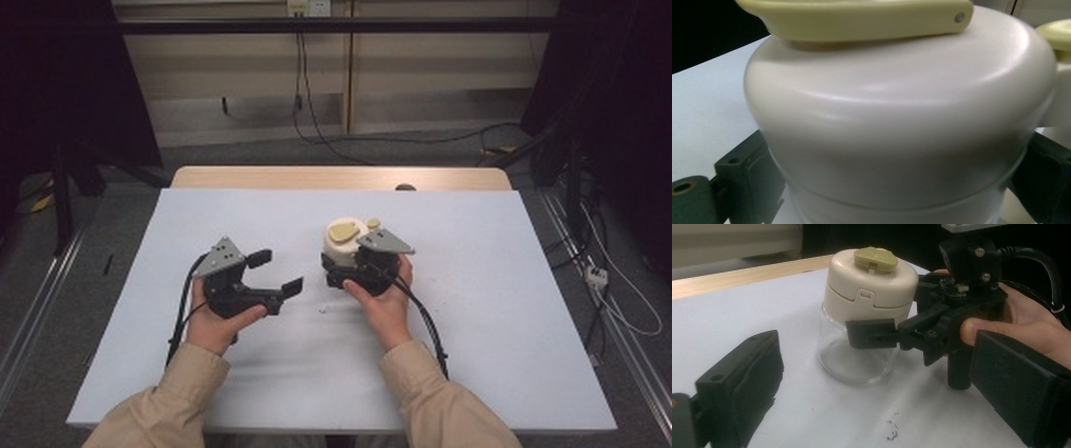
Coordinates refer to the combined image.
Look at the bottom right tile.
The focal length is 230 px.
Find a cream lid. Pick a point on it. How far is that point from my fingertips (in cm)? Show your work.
Where the fingertips would meet: at (873, 342), depth ≈ 11.4 cm
Cream lid: at (869, 279), depth ≈ 17.1 cm
Forward = object depth − fingertip depth = 17.1 − 11.4 = 5.7 cm
Right of the fingertips ≈ 0.2 cm
Down from the fingertips ≈ -4.3 cm
Distance = √(forward² + right² + down²) = √(5.7² + 0.2² + (-4.3)²) = 7.1 cm
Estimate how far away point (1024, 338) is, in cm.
16.1
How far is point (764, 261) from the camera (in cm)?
204.1
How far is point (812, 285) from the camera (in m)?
0.396
